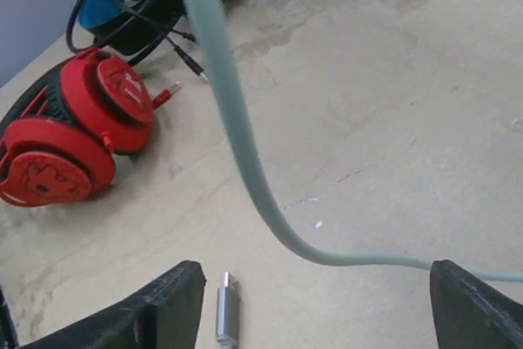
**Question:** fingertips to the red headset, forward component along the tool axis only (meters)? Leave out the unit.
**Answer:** 0.222

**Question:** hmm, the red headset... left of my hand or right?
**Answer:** left

